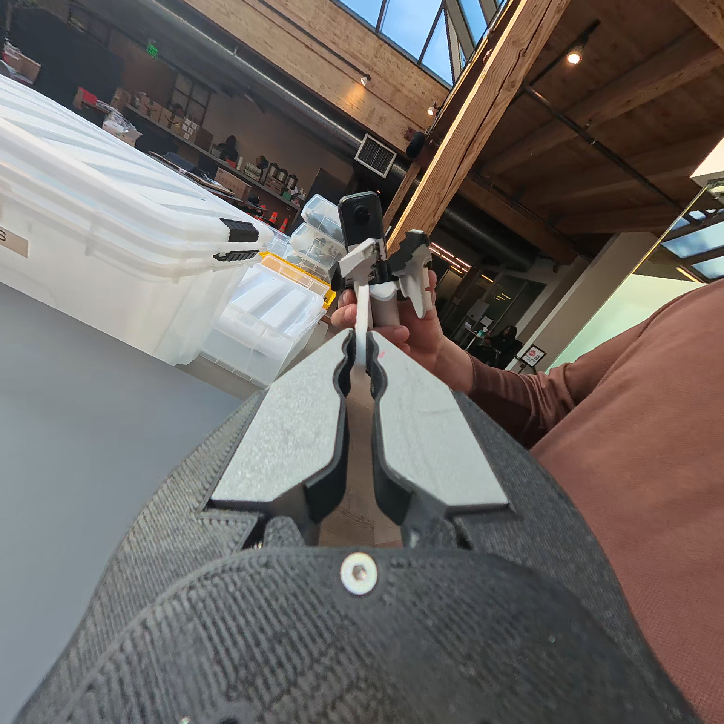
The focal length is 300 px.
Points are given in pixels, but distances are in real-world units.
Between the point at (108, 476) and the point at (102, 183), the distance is 12 inches.
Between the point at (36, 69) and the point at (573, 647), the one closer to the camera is the point at (573, 647).
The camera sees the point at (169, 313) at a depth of 19 inches.
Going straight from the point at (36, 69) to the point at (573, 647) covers 244 inches.
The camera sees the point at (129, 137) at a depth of 87 inches.
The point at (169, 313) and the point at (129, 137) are 107 inches apart.
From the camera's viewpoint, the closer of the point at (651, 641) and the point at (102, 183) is the point at (651, 641).
